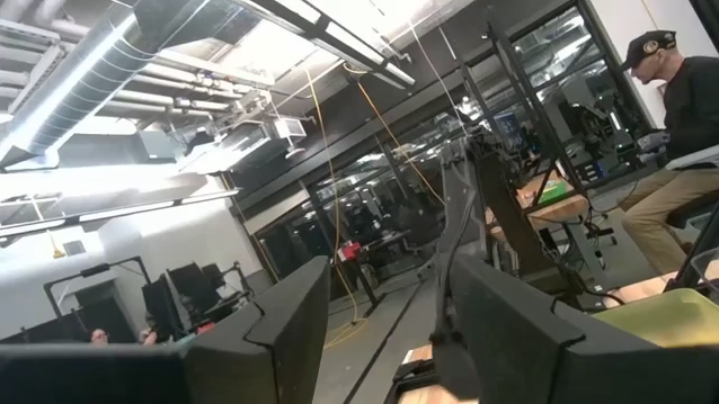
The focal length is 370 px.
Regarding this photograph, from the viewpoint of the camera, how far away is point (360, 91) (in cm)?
490.7

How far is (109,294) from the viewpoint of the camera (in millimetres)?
4145

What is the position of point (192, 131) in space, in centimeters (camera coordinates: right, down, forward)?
(-190.7, -80.9, 416.5)

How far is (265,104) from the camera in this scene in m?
4.42

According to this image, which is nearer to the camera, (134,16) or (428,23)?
(134,16)

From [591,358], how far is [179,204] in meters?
5.37

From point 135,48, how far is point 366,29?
2.47 meters

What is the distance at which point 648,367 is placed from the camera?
0.04 m

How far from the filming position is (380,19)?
3808 millimetres

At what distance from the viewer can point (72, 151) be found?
326.2cm

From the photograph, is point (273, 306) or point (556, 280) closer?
point (273, 306)

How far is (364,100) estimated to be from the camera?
16.016 feet

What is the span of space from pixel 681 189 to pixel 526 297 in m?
2.22

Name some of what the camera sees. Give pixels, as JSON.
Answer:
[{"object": "cap", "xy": [647, 47]}]

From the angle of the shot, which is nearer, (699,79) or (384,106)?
(699,79)

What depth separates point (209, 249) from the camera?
5.11m

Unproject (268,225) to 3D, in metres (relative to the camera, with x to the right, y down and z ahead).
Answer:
(-1.363, 0.357, 5.509)

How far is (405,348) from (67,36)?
324.5 centimetres
